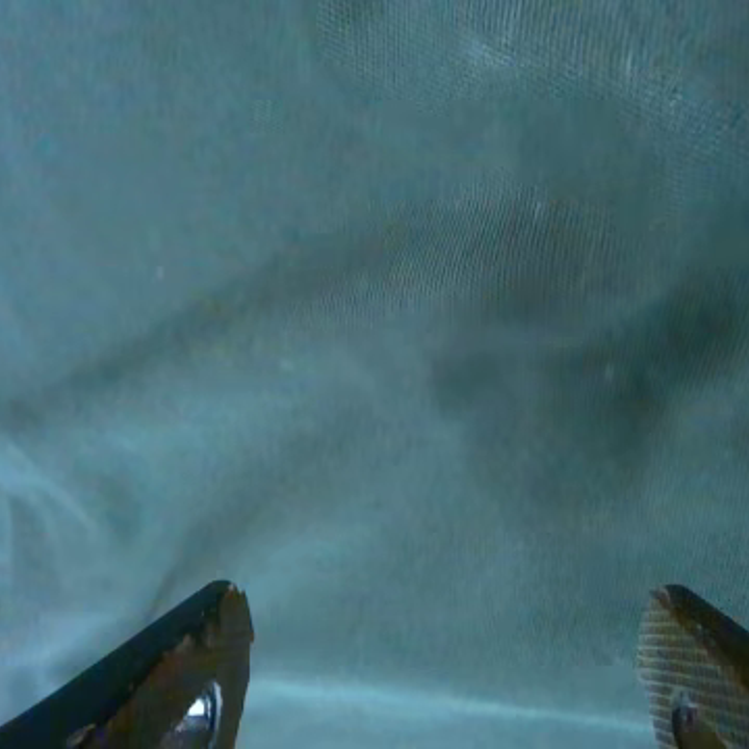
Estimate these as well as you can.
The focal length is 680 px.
up or down, end-effector frame, gripper line to the fabric @ (x=377, y=308), how far
up 0.024m
Should the jaws be shifted right to match up with the fabric @ (x=377, y=308)? (Y/N)
N
